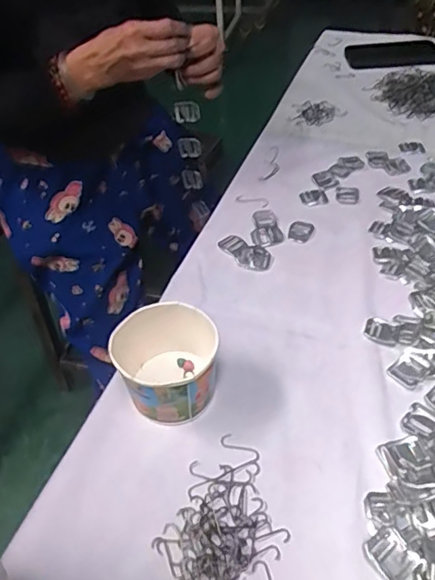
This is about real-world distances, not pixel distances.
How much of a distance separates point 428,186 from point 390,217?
9.2 cm

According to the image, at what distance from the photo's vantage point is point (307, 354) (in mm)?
540

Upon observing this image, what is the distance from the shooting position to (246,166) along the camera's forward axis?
77.4cm

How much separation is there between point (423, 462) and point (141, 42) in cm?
53.6

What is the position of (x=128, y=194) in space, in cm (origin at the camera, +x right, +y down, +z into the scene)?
(-15.1, -16.3, 90.7)

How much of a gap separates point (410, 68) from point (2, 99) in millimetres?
708

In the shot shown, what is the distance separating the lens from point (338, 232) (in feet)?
2.170

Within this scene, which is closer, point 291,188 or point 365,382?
point 365,382

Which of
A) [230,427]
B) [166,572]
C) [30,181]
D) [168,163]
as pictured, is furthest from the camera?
[168,163]

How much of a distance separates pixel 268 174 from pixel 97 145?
0.907 ft

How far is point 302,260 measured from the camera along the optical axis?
2.080 ft

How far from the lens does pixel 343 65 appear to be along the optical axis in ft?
3.231

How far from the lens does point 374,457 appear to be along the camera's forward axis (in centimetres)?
45.2

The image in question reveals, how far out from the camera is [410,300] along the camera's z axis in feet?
1.871

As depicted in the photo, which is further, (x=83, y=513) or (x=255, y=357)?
(x=255, y=357)

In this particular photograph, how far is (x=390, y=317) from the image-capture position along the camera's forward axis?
1.828ft

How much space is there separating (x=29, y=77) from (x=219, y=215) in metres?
0.288

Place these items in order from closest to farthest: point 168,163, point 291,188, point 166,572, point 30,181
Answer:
point 166,572 → point 291,188 → point 30,181 → point 168,163

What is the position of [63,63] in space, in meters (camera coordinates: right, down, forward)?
(-0.189, -0.279, 0.651)

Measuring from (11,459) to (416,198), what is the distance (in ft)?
3.831

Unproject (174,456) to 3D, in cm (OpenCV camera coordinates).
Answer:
(-3.7, 14.5, 46.6)

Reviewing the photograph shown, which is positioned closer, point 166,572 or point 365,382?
point 166,572

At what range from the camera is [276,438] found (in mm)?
473
